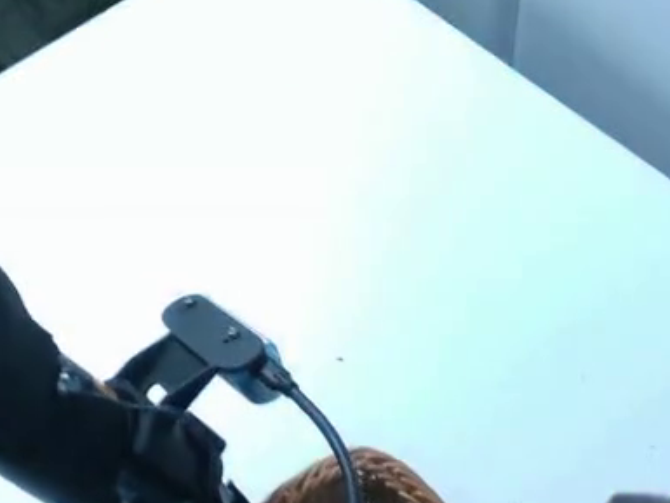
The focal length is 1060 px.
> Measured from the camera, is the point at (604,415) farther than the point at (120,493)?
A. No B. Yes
B
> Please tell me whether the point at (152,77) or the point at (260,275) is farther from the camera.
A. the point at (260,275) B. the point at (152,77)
B
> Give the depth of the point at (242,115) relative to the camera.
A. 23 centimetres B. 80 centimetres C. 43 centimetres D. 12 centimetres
B
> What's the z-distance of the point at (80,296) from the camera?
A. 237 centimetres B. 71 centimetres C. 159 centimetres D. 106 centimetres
B
